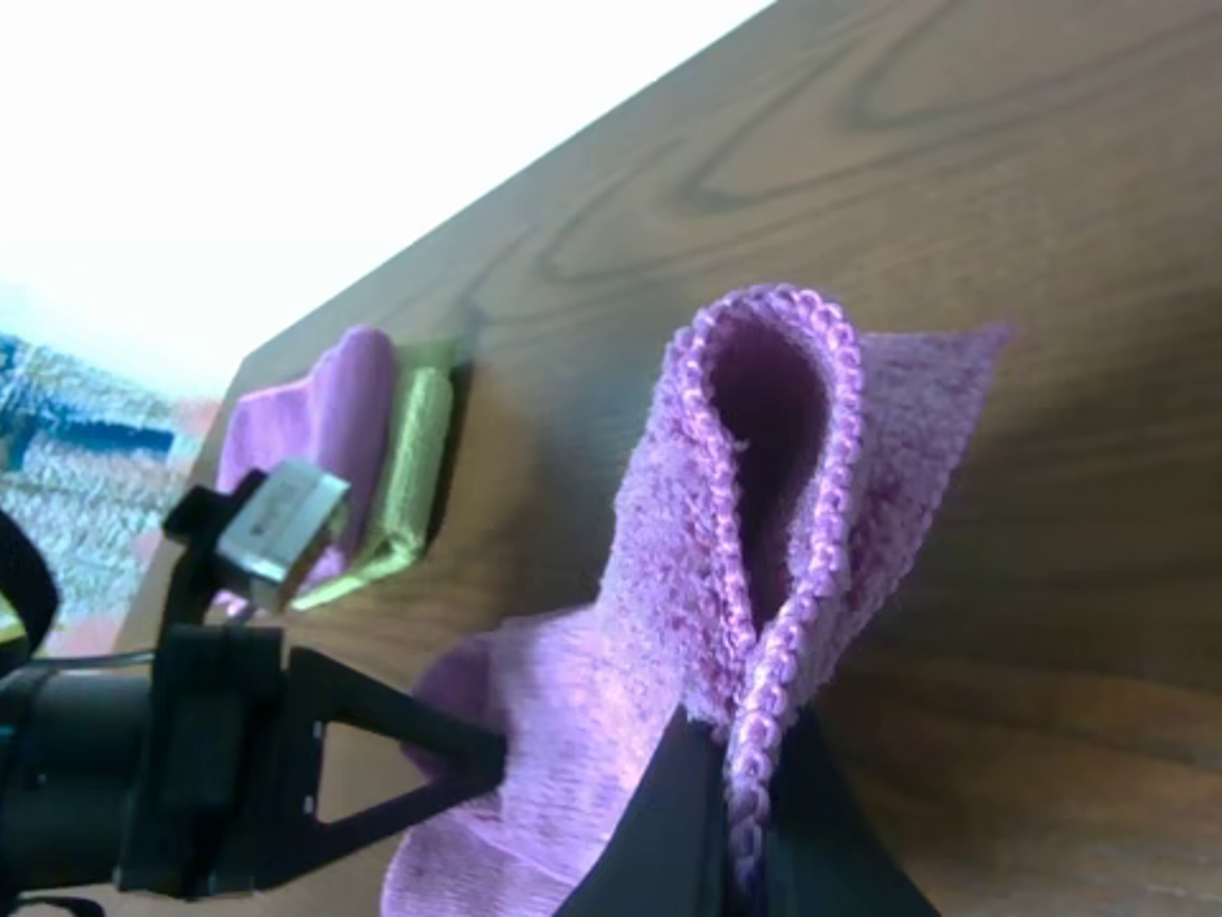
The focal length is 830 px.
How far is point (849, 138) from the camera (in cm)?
30.7
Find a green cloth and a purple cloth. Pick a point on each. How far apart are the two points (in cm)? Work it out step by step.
Green cloth: pixel (423, 396), depth ≈ 43.5 cm
Purple cloth: pixel (316, 419), depth ≈ 42.9 cm
Gap in the image plane ≈ 5.6 cm
Depth gap = 43.5 - 42.9 = 0.6 cm
Distance = √(gap in the image plane² + depth gap²) = √(5.6² + 0.6²) = 5.6 cm
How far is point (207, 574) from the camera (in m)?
0.256
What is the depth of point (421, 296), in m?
0.570
